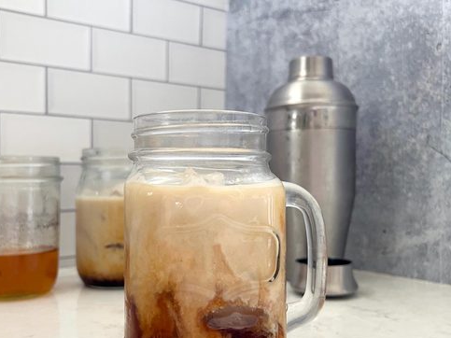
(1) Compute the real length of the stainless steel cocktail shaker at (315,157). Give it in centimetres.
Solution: around 18.5 cm
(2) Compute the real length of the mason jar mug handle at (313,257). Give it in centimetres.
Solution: around 7.4 cm
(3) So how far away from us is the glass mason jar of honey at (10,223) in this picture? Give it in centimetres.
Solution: The glass mason jar of honey at (10,223) sits about 69.4 cm away.
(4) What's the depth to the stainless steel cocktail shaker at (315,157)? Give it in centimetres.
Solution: Roughly 70.3 cm.
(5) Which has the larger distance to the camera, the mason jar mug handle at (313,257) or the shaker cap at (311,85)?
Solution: The shaker cap lies farther out.
